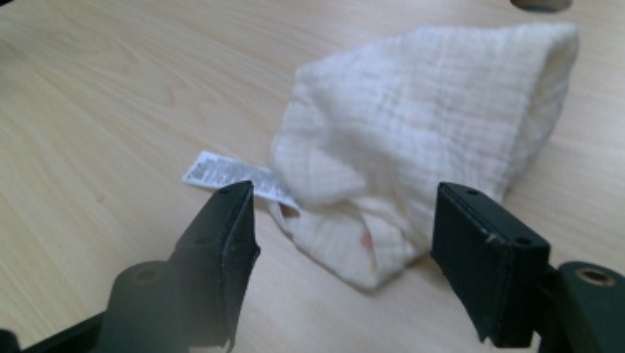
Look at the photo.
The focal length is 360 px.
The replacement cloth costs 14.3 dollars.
Estimate the distance between the camera and the surface at (421,141). Answer in cm. Digits only. Answer: 17.4
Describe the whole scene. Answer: A crumpled, light-coloured cloth with a printed tag sticking out lies on a wooden-looking surface. Two dark gripper fingers reach in from the bottom of the view, one on each side. Part of a dark round object or opening is visible at the top right edge.
Need to know if the surface at (589,204) is further from the camera than the surface at (140,184). Write 1 for yes and 0 for no. Answer: 0
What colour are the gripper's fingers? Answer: Black or dark grey
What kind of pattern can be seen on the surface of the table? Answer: The table has a wood-grain pattern of fine streaks.
Depth of the cloth @ (425,128) from the viewer? Answer in cm. Digits only. Answer: 18.1
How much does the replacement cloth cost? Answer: 14.3 dollars
